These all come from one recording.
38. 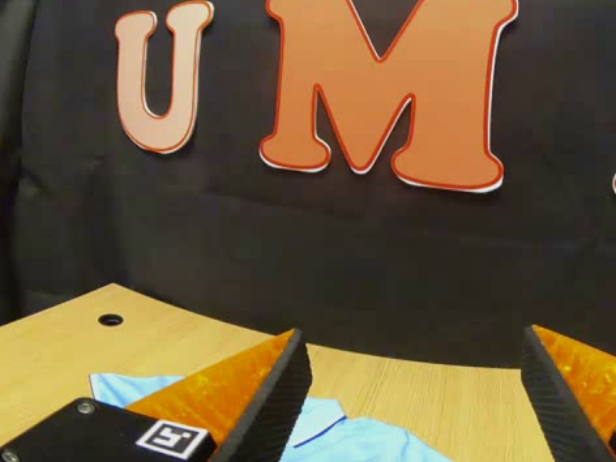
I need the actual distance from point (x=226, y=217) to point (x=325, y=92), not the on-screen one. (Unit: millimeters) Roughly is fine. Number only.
287
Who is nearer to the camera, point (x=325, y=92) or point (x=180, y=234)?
point (x=325, y=92)
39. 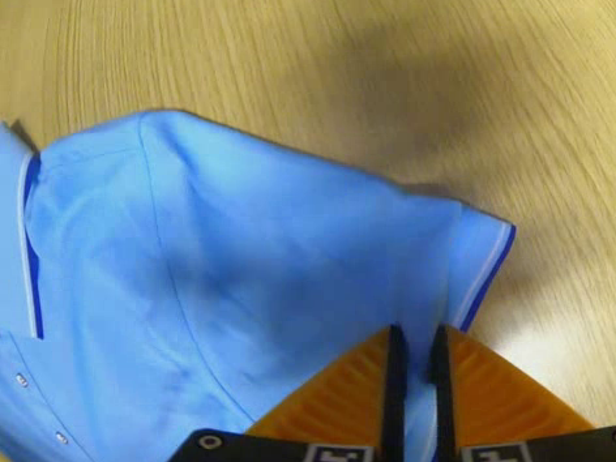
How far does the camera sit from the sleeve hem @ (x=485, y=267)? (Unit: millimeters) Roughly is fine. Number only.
133
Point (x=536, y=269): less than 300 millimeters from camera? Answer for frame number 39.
Yep
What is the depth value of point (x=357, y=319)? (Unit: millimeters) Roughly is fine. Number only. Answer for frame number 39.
146
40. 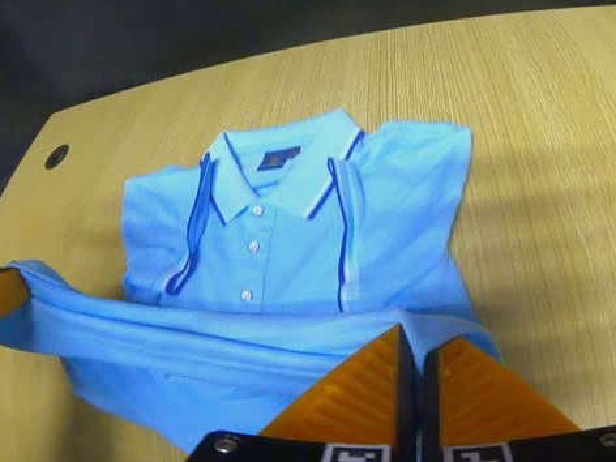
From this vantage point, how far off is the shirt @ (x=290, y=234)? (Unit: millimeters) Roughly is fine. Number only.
336
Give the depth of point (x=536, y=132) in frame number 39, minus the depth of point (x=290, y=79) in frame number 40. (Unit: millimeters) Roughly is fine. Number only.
-340
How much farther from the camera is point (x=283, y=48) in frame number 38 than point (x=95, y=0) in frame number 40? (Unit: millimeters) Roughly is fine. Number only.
122
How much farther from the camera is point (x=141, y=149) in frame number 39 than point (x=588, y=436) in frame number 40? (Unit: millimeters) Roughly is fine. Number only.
93
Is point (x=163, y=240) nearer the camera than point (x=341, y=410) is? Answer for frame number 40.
Nope
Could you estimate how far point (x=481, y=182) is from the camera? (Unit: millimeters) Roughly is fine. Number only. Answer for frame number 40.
303
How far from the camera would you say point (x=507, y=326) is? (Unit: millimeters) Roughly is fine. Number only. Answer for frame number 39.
133
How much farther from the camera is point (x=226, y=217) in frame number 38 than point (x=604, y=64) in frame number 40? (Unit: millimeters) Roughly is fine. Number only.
374
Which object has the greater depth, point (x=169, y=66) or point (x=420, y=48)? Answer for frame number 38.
point (x=169, y=66)
